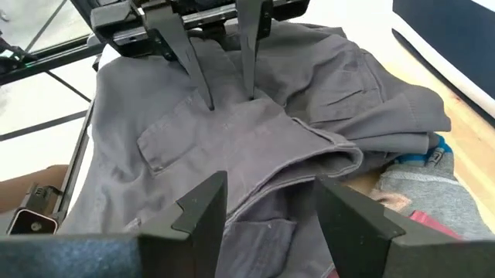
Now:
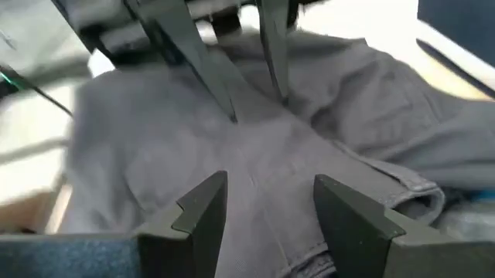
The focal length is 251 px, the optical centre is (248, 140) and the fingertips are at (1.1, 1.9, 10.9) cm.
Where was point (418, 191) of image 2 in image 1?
[338, 147]
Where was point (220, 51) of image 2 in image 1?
[212, 40]
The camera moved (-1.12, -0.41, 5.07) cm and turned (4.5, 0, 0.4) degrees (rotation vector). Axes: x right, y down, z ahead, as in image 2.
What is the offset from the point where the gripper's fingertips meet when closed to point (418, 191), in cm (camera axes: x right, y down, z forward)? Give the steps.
In image 1: (338, 147)
Lens distortion: small
Corrected for the turn = (338, 147) rotated by (-4.5, 0, -0.4) degrees = (339, 166)
Disparity in x = 339 - 418 = -79 px
Pixels from centre = 339 - 248 = 91 px
Depth = (focal length × move right - pixels from centre × move ahead) / disparity = (251 × (-1.12) - 91 × 5.07) / (-79) = (-281.12 - 461.37) / (-79) = -742.49 / (-79) = 9.4 cm
Right of the camera = (x - centre x) × depth / focal length = (418 - 248) × 9.4 / 251 = 6.4 cm
Down from the camera = (y - centre y) × depth / focal length = (191 - 140) × 9.4 / 251 = 1.9 cm
Offset = (right, down, depth) - fingertips = (6.4, 1.9, 9.4) - (1.1, 1.9, 10.9) = (5.3, 0.0, -1.5) cm
Would closing now pinch that exact spot? no
